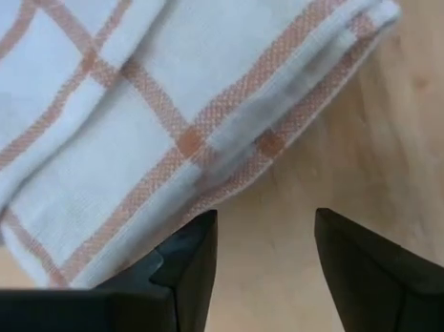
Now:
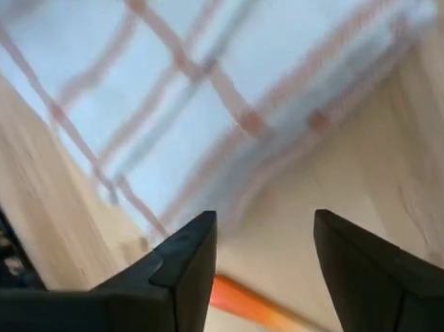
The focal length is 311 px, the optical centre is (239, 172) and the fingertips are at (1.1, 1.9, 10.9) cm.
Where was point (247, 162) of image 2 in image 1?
[185, 193]
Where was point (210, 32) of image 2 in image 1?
[130, 27]
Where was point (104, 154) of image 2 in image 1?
out of view
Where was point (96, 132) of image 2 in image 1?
out of view
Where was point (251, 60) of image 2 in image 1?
[186, 68]
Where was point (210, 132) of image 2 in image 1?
[137, 154]
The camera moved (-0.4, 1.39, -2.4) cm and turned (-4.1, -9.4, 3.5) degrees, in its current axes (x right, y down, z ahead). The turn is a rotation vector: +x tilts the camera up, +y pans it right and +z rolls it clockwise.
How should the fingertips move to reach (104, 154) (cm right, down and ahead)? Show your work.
In image 1: out of view, so can't triangulate
Depth by eye: about 19.4 cm
Right of the camera = (x - centre x) * depth / focal length = (104 - 239) * 19.4 / 311 = -8.4 cm
Down from the camera = (y - centre y) * depth / focal length = (154 - 172) * 19.4 / 311 = -1.1 cm
From the fingertips = (right, down, depth) - fingertips = (-8.4, -1.1, 19.4) - (1.1, 1.9, 10.9) = (-9.5, -3.0, 8.5) cm
Between the fingers? no
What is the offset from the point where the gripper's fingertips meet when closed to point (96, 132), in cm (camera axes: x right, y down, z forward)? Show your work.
In image 1: out of view, so can't triangulate
Depth by eye: about 19.1 cm
Right of the camera = (x - centre x) * depth / focal length = (96 - 239) * 19.1 / 311 = -8.8 cm
Down from the camera = (y - centre y) * depth / focal length = (132 - 172) * 19.1 / 311 = -2.5 cm
From the fingertips = (right, down, depth) - fingertips = (-8.8, -2.5, 19.1) - (1.1, 1.9, 10.9) = (-9.9, -4.4, 8.2) cm
Between the fingers? no
